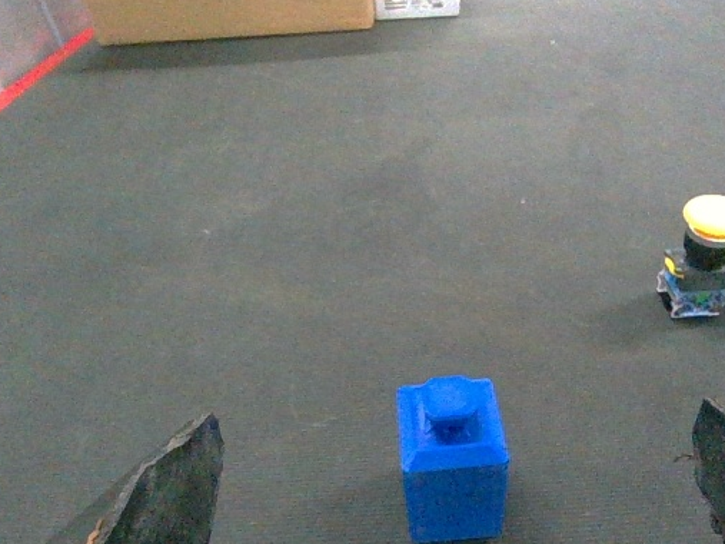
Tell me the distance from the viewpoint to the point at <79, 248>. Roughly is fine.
0.53 m.
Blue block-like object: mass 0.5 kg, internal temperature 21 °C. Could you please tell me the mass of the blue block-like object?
The blue block-like object has a mass of 0.5 kg.
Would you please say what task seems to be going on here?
The open gripper seems to be lining up to pick up the blue block-like object.
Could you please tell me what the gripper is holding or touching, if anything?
The gripper doesn't appear to be holding or touching anything.
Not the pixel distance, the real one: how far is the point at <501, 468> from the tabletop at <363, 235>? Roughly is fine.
0.29 m.
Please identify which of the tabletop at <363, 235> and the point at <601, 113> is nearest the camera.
The tabletop at <363, 235>.
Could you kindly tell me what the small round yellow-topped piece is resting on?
A small patterned block
